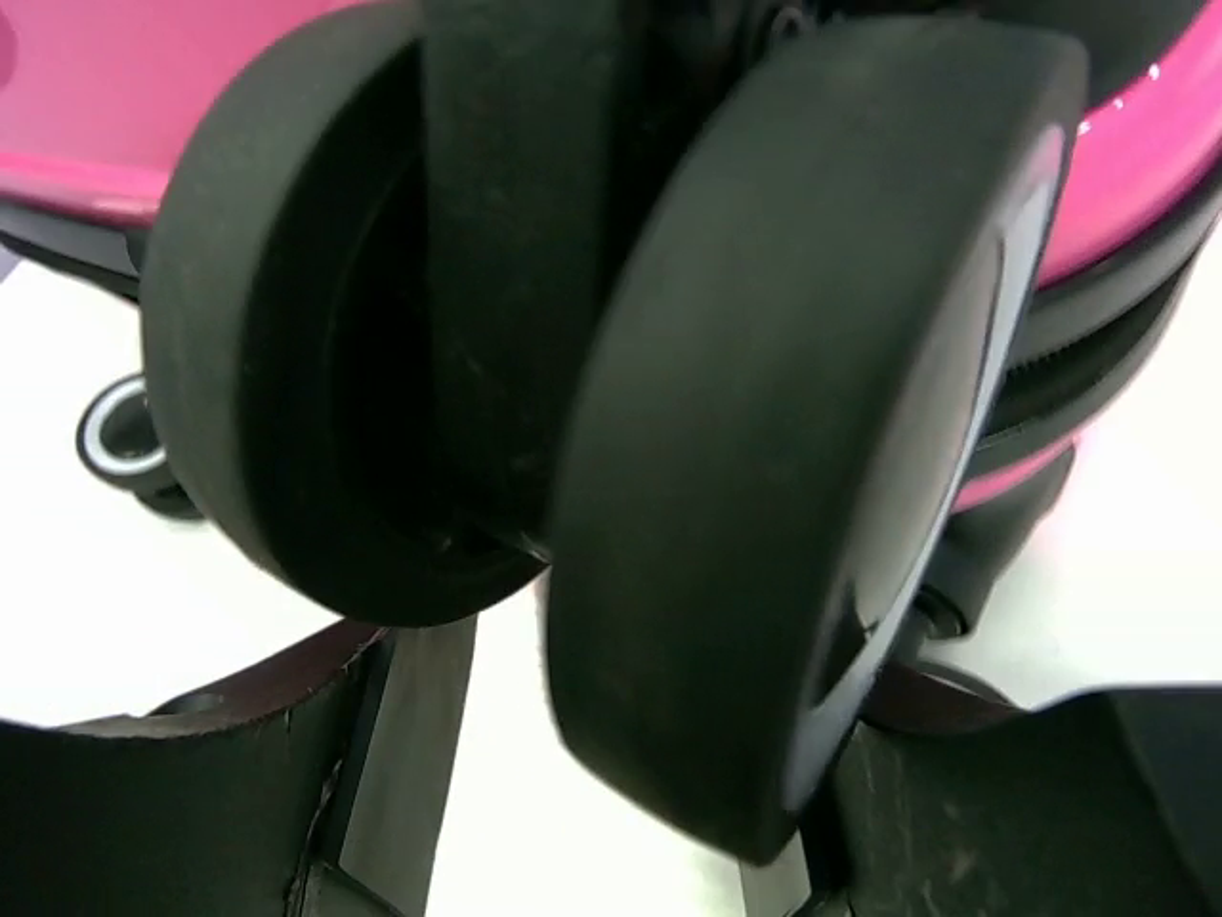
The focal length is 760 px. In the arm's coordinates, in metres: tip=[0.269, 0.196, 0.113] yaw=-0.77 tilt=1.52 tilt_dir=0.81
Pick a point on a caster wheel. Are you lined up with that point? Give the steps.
Caster wheel: at (795, 371)
Where the gripper would land, going straight down: (717, 717)
Offset right in the image: about 0.050 m
Offset up in the image: about -0.038 m (as if seen from straight overhead; perspective puts the point's pixel above the landing spot)
Image right, in the arm's axes = (cos(yaw), sin(yaw)) = (cos(-0.77), sin(-0.77)) = (0.718, -0.696)
Image up, in the arm's axes = (-sin(yaw), cos(yaw)) = (0.696, 0.718)
Move = offset right * image right + offset up * image up = 0.050 * (0.718, -0.696) + (-0.038) * (0.696, 0.718) = (0.009, -0.062) m
New position = tip + move = (0.269, 0.196) + (0.009, -0.062) = (0.278, 0.134) m
Length of the move = sqrt(0.009^2 + (-0.062)^2) = 0.063 m
Lined up (within 0.02 m)? 0.063 >= 0.02, so no
